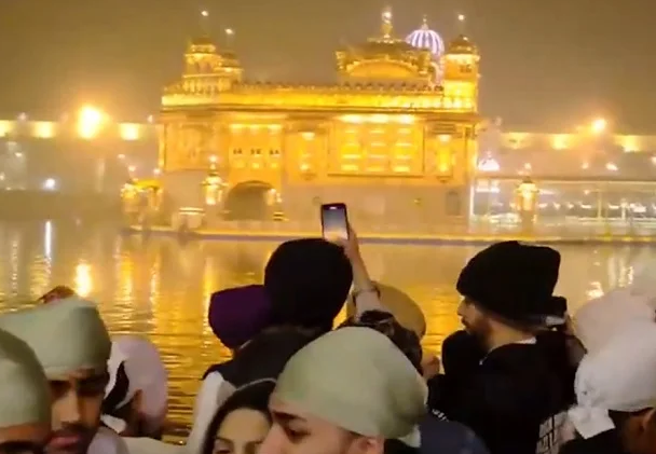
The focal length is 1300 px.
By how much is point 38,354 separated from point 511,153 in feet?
106

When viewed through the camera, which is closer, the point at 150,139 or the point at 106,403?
the point at 106,403

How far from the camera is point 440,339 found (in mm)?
9096

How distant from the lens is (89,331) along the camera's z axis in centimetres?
223

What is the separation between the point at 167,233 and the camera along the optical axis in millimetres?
27476

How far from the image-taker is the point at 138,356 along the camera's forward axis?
294 centimetres

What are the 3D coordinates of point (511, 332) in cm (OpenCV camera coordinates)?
(41, 24, 289)

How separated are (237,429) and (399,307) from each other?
122 centimetres

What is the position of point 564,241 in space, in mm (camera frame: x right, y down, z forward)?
(5034, 298, 27549)

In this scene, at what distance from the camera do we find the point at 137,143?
1439 inches

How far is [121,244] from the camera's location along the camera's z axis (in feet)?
74.8

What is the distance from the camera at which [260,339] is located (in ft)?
8.86

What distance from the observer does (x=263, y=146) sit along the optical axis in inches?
1218

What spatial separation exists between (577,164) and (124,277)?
20.8 metres

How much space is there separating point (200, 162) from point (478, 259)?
27978mm

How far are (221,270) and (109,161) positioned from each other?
20610mm

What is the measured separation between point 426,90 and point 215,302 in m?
28.5

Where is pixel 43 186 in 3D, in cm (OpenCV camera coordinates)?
(-790, -114, 3628)

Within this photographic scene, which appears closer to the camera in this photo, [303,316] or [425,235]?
[303,316]

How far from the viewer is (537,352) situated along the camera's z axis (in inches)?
110

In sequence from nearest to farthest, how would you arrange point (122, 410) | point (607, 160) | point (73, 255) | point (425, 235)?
point (122, 410) → point (73, 255) → point (425, 235) → point (607, 160)

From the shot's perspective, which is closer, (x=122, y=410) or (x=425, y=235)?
(x=122, y=410)

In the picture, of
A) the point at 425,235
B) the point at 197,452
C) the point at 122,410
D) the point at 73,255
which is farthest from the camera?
the point at 425,235
